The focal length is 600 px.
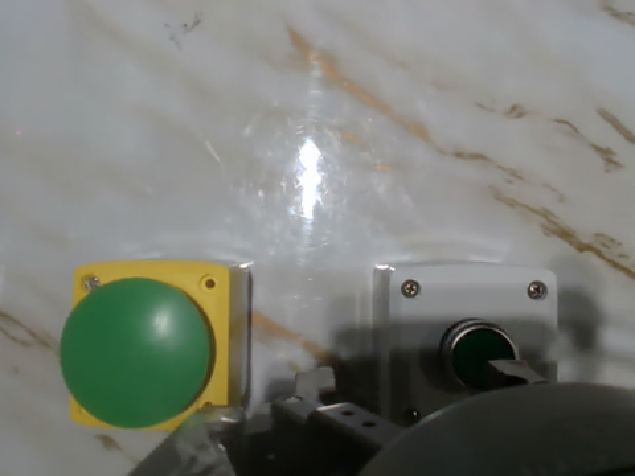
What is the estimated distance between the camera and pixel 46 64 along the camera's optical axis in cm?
33.1

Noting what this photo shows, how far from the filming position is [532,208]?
1.074ft

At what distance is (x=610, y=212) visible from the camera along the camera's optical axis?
1.073ft

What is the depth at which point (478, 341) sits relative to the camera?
0.786 ft

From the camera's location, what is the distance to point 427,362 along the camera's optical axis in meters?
0.25

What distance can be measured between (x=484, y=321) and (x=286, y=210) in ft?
0.43

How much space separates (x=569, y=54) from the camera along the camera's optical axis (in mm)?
329

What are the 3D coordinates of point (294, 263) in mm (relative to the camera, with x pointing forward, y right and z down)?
(328, -13, 14)

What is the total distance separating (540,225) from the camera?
0.33 m

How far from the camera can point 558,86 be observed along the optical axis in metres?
0.33

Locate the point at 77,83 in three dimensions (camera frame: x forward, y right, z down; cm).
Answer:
(33.1, -13.3, -8.5)

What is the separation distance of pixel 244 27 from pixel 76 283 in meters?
0.17

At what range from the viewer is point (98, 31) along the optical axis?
0.33 metres

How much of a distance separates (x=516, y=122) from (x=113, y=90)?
222mm

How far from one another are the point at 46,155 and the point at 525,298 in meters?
0.26

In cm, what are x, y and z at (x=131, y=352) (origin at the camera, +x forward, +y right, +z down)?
(24.0, -7.5, 4.6)

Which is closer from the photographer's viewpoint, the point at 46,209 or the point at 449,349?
the point at 449,349

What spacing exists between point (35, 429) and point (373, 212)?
22.0cm

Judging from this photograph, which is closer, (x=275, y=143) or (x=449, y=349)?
(x=449, y=349)

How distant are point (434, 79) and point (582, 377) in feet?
0.59

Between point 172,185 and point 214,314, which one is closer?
point 214,314
